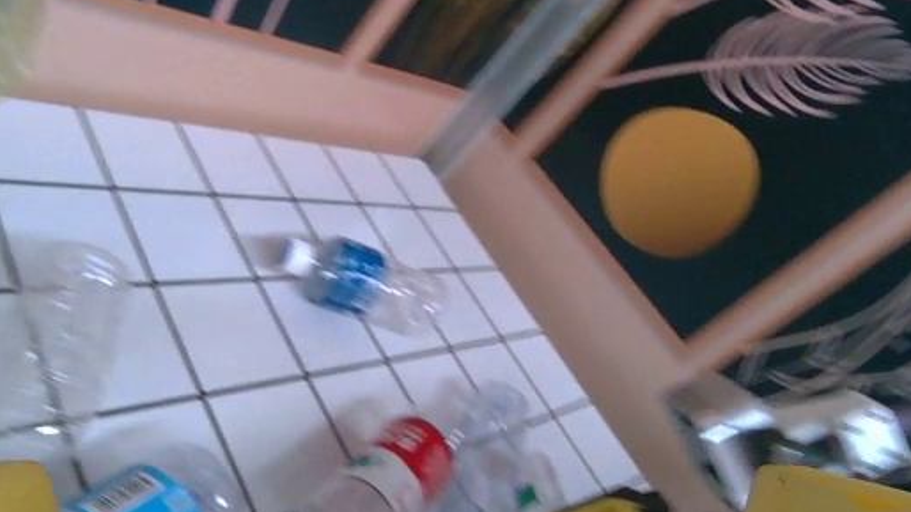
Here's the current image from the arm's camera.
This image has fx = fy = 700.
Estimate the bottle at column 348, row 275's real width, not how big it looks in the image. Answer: 6.0 cm.
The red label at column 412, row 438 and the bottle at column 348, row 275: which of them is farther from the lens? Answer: The bottle.
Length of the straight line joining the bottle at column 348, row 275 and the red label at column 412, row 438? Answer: 16.2 cm.
